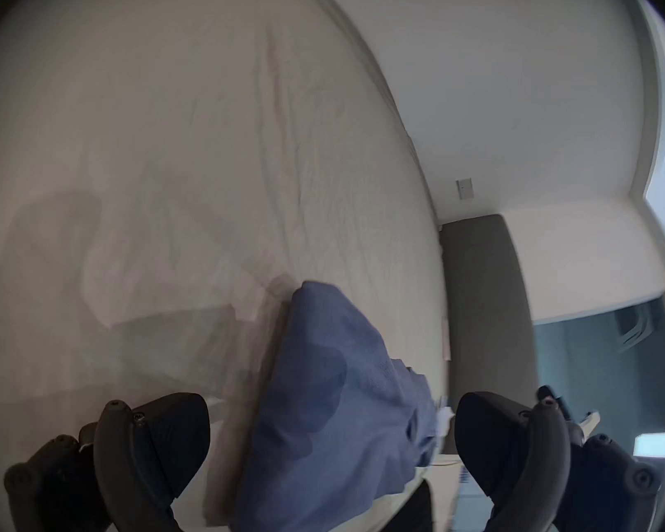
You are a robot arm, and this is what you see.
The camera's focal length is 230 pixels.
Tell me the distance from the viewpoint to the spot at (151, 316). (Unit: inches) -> 2.8 in
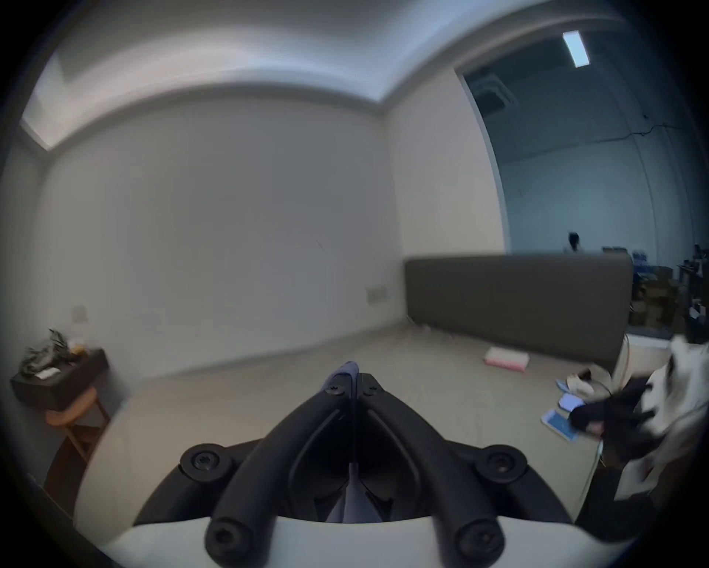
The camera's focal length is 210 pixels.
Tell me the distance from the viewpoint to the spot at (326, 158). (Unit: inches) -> 52.1 in
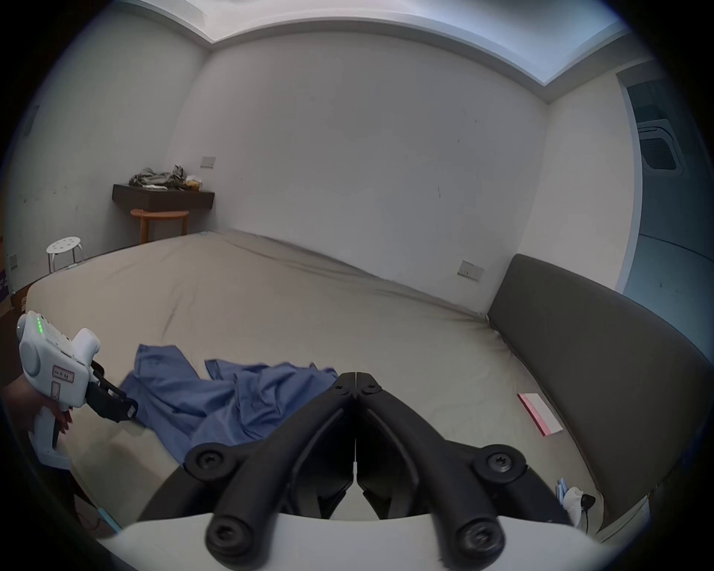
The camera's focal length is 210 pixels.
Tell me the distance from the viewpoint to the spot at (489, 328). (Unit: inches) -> 44.3 in
